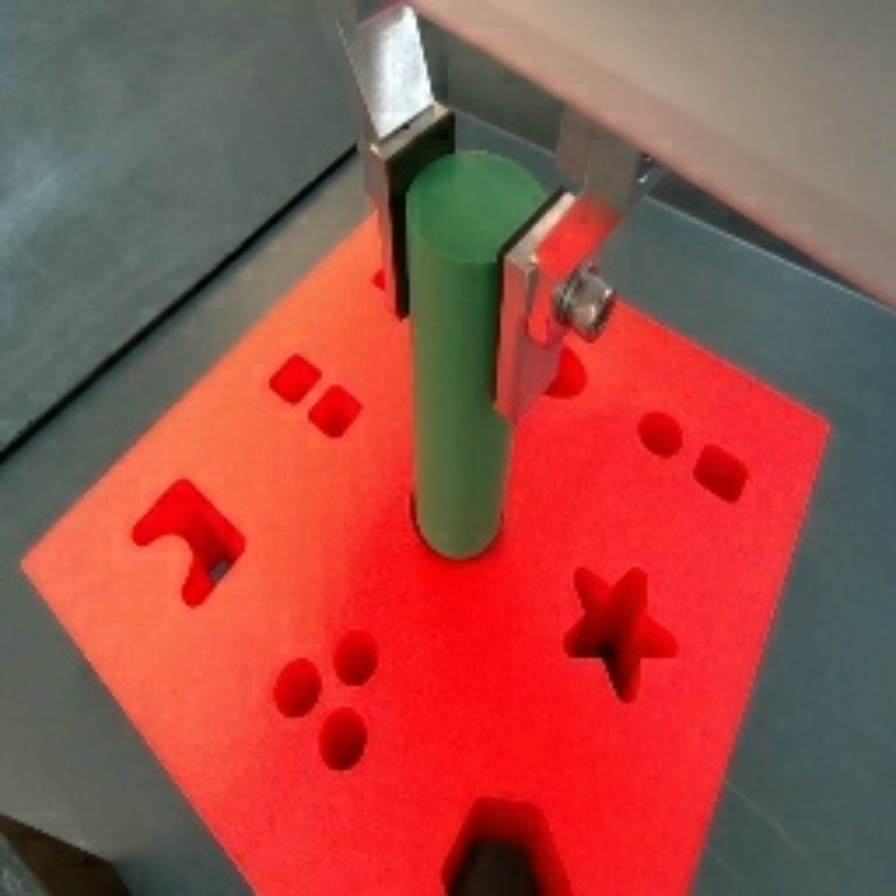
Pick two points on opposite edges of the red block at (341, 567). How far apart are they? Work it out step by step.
True size ≈ 24.0 cm
Edge pixels: (96, 490), (747, 695)
Size in pixels = sqrt((747 - 96)^2 + (695 - 490)^2) = 683 px
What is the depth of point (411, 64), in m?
0.123
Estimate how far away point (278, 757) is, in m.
0.165
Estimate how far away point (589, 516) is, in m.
0.202
